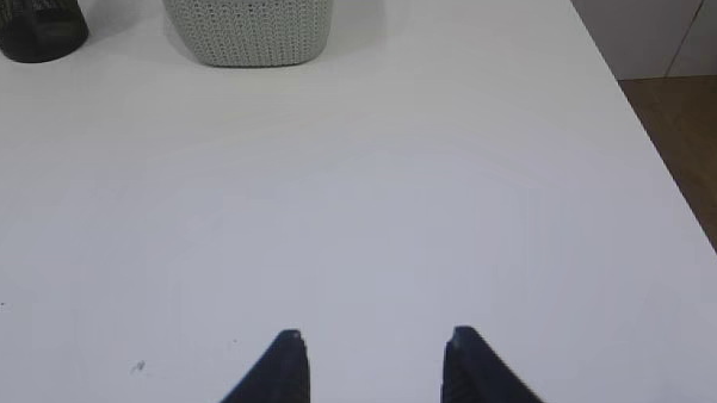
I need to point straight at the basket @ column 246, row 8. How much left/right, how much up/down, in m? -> left: 0.095 / up: 0.035
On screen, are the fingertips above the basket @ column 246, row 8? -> no
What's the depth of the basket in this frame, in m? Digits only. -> 0.480
